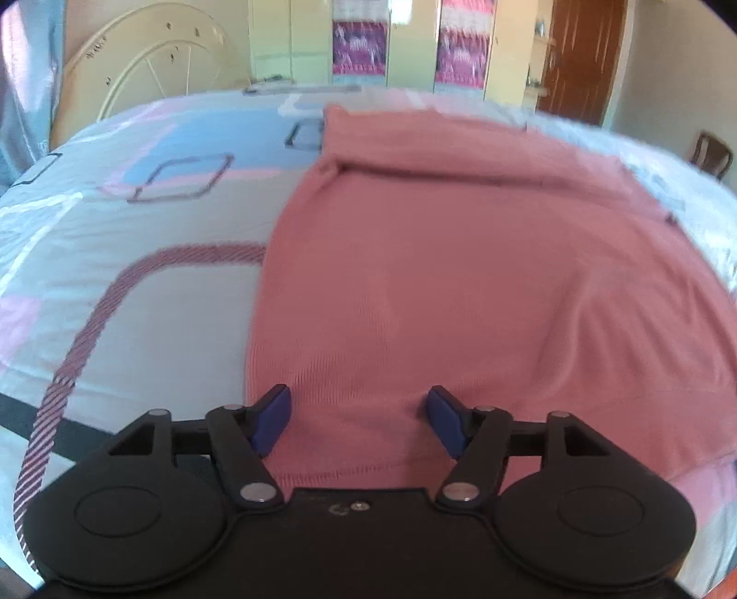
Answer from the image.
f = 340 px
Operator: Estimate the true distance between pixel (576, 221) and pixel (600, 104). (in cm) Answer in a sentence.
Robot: Pixel (576, 221) and pixel (600, 104) sit about 364 cm from each other.
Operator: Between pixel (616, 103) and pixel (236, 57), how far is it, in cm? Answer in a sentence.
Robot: In the real scene, pixel (236, 57) and pixel (616, 103) are separated by 345 cm, point to point.
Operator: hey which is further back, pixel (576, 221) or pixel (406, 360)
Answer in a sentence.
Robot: Comparing pixel (406, 360) and pixel (576, 221), the more distant object is pixel (576, 221).
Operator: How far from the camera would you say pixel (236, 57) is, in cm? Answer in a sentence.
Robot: Measured from the camera, pixel (236, 57) is 163 cm away.
